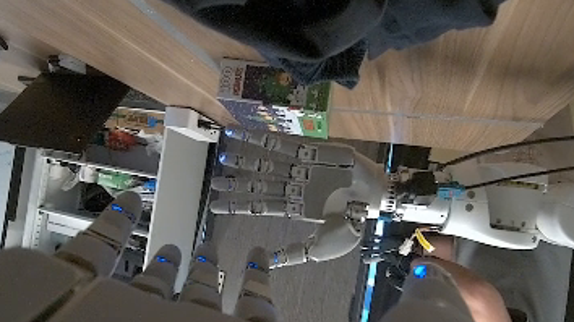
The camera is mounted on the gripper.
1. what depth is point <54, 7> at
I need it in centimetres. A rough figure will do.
About 46 cm from the camera.
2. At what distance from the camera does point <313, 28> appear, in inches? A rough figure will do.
Around 7 in.
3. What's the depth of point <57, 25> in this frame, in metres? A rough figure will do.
About 0.51 m.
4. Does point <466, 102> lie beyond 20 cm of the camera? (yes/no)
Yes
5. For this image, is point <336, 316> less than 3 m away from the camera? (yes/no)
Yes
